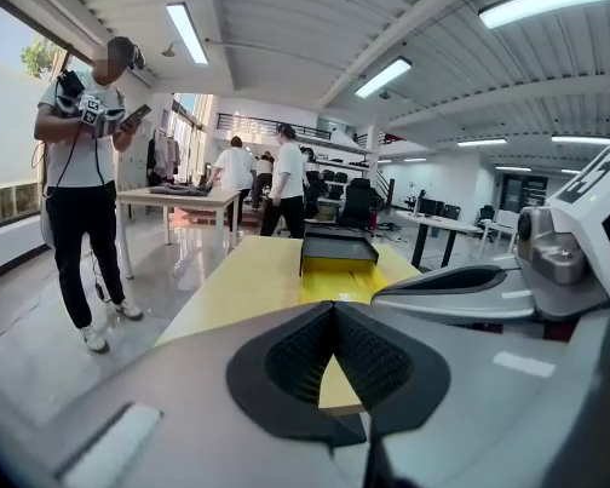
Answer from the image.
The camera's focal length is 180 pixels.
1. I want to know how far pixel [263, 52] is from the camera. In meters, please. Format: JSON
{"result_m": 4.60}
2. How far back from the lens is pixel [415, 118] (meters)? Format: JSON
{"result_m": 7.38}
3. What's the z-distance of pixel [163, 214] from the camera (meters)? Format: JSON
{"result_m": 5.08}
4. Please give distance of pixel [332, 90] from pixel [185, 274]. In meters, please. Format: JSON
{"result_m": 8.91}
